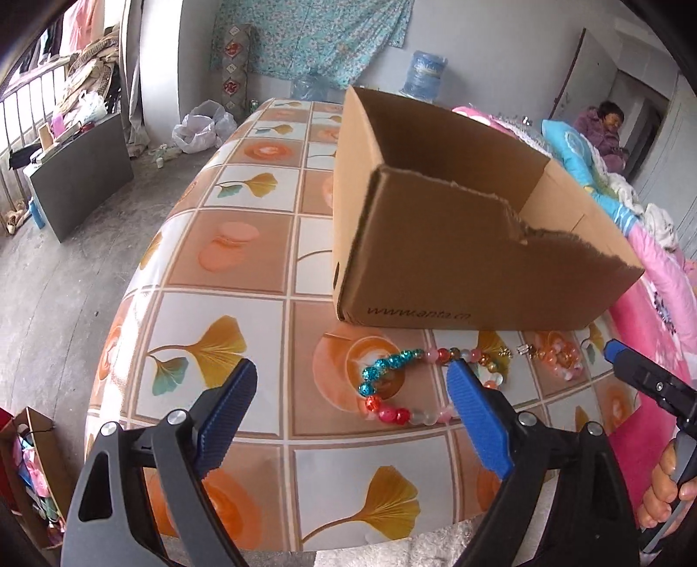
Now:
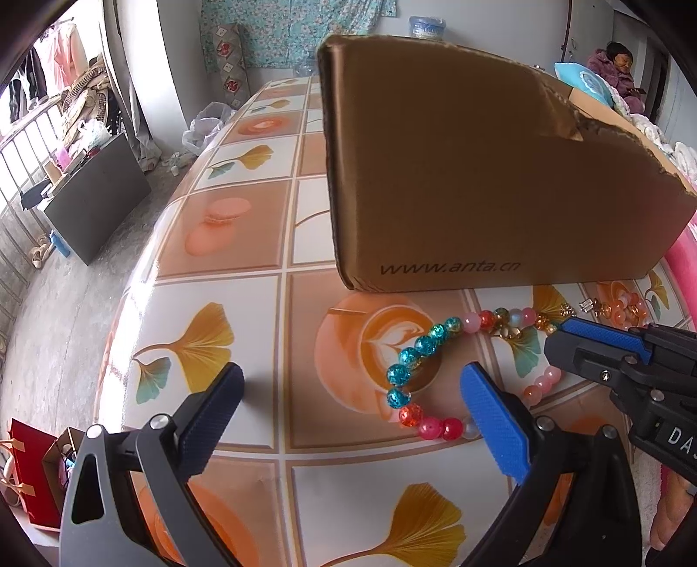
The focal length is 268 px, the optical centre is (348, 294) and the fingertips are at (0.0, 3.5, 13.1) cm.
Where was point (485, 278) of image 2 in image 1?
[442, 322]
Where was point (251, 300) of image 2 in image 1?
[260, 318]
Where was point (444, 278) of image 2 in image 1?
[412, 320]
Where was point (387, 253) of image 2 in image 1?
[376, 300]
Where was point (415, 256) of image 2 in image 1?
[394, 304]
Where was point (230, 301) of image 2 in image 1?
[242, 316]
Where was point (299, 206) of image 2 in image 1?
[301, 242]
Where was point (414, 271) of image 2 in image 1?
[391, 313]
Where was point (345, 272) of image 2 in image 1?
[341, 309]
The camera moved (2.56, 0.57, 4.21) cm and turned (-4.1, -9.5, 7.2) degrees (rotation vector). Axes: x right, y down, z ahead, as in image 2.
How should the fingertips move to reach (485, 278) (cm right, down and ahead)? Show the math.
In image 1: (442, 322)
Lens distortion: too large to triangulate
Depth: about 13.1 cm
Right of the camera: about 7.3 cm
Down from the camera: about -0.9 cm
From the fingertips = (right, down, depth) - fingertips = (7.3, -0.9, 13.1) - (0.0, 3.5, 13.1) = (7.3, -4.4, 0.0) cm
Between the fingers? no
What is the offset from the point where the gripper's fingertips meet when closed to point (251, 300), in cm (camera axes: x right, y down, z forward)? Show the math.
In image 1: (260, 318)
Lens distortion: small
With the camera's turn undone = (260, 318) rotated by (4.1, 9.5, -7.2) degrees = (310, 306)
Disparity in x = 310 - 251 = 59 px
Pixels from centre = 310 - 348 = -38 px
Depth = (focal length * move right - pixels from centre * move ahead) / disparity = (268 * 2.56 - (-38) * 4.21) / 59 = (686.08 - (-159.98)) / 59 = 846.06 / 59 = 14.3 cm
Right of the camera: about -5.4 cm
Down from the camera: about 0.3 cm
From the fingertips = (right, down, depth) - fingertips = (-5.4, 0.3, 14.3) - (0.0, 3.5, 13.1) = (-5.4, -3.2, 1.2) cm
Between the fingers? no
